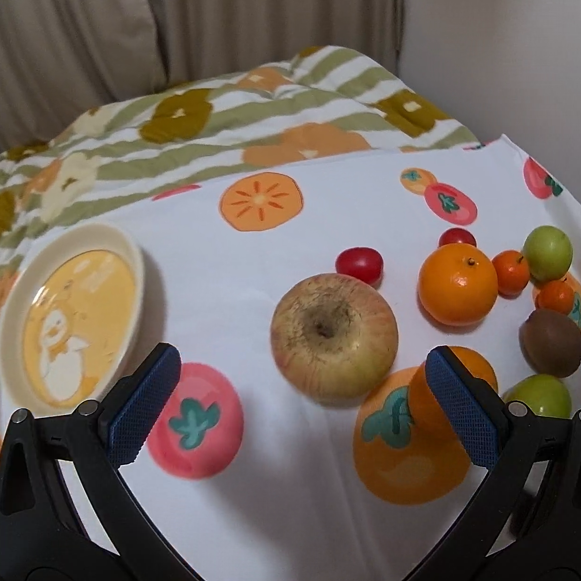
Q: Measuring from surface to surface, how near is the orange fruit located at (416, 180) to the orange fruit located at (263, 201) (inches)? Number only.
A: 4.3
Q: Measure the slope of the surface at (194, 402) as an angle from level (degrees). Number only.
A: 0
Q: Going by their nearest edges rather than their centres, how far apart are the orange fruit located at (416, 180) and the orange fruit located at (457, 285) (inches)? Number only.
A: 4.4
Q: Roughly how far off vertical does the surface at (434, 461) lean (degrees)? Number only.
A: 89
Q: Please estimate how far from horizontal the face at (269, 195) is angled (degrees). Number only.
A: 1
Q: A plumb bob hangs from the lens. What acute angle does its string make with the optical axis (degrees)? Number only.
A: 30
